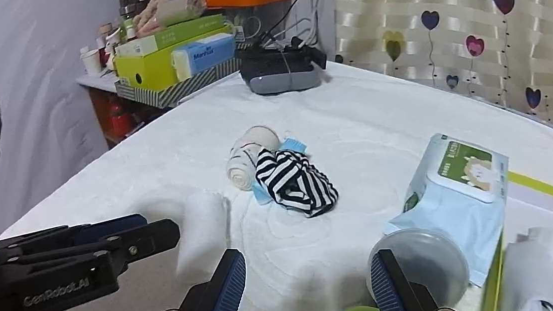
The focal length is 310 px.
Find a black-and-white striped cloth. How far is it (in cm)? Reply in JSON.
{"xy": [292, 181], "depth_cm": 28.2}
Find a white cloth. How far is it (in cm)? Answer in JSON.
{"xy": [241, 163], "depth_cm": 31.5}
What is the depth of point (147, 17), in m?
0.843
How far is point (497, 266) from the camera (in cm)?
20.6
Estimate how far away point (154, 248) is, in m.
0.163
